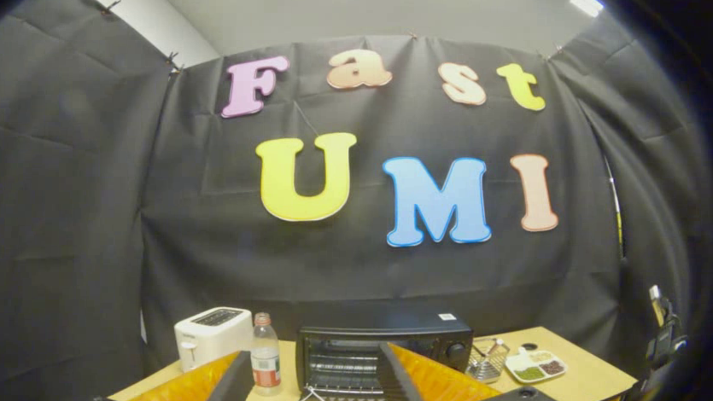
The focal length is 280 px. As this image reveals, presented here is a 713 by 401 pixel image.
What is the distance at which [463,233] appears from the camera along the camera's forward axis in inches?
34.08

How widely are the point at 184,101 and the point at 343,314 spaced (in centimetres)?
127.2

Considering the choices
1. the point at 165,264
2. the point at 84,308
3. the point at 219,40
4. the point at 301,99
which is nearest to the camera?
the point at 84,308

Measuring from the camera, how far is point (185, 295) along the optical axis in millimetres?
823

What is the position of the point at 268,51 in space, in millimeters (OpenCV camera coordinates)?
(-385, -861, 1125)

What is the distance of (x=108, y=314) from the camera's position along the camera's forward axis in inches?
21.34

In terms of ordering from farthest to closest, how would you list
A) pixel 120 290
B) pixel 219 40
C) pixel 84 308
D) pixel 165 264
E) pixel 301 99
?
1. pixel 219 40
2. pixel 301 99
3. pixel 165 264
4. pixel 120 290
5. pixel 84 308

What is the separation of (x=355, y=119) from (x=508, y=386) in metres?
1.058

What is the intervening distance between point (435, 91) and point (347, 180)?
0.561 metres

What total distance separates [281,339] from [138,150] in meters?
1.024

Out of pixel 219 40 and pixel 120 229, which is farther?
pixel 219 40

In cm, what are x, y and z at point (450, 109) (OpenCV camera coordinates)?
(37.8, -40.6, 97.7)

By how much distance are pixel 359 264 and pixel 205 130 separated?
88.0cm

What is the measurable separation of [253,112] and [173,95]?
483 millimetres

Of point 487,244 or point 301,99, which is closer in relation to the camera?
point 487,244

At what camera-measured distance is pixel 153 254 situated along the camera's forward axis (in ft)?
2.656

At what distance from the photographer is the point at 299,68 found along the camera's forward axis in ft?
3.522

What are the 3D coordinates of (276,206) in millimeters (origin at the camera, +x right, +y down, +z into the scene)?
(-267, 22, 886)

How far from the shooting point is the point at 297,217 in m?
0.879

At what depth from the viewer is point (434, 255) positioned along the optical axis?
0.852m

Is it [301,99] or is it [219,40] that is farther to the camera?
[219,40]

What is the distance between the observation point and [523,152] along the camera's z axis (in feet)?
3.057

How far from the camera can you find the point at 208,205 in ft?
2.911
